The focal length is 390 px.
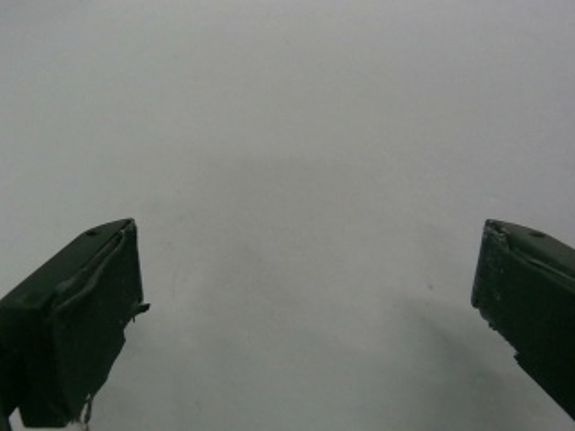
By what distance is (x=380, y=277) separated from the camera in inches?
4.91

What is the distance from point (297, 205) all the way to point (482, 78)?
11.8cm

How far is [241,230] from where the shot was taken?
0.133 meters

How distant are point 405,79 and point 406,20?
55mm

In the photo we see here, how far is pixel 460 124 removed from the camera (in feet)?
0.551

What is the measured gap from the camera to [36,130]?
159 millimetres

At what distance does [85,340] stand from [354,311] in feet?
0.250

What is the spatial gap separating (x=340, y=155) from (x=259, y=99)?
0.047 metres

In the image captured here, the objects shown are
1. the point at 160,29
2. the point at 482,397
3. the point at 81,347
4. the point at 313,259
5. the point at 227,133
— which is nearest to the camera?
the point at 81,347

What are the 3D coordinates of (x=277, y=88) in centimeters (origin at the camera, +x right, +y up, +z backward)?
(-0.5, 5.8, -17.8)

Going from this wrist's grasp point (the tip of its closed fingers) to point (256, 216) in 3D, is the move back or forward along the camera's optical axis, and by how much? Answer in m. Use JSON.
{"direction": "forward", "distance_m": 0.024}

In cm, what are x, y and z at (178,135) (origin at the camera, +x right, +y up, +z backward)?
(-4.5, 3.3, -15.9)

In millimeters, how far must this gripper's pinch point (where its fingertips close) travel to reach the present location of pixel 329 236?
23

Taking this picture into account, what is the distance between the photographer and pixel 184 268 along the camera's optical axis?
124mm

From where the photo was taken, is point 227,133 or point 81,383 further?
point 227,133

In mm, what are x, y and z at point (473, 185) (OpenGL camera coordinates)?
(69, 11, -148)

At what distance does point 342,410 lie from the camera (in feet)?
0.335

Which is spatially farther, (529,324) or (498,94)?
(498,94)

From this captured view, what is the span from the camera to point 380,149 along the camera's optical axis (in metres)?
0.157

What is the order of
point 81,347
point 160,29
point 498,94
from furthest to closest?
point 160,29 → point 498,94 → point 81,347

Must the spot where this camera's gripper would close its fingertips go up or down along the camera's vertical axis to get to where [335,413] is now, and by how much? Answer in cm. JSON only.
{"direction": "down", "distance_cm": 4.3}

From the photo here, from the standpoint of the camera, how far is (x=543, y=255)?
77mm

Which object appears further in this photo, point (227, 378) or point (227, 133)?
point (227, 133)

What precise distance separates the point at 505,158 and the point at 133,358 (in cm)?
15.2

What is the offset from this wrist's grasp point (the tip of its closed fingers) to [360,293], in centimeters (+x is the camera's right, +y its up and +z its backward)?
(1.8, -1.6, -0.9)

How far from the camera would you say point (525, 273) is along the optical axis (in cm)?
7.9

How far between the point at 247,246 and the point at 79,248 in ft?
0.201
